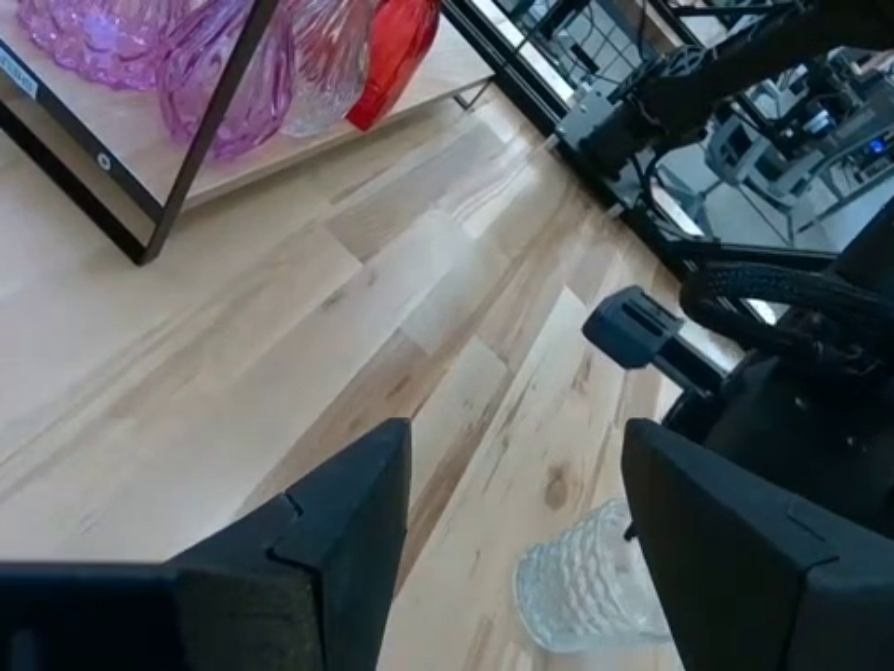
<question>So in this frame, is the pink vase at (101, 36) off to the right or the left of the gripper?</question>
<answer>left</answer>
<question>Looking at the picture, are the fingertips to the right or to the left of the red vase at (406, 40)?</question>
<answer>right</answer>
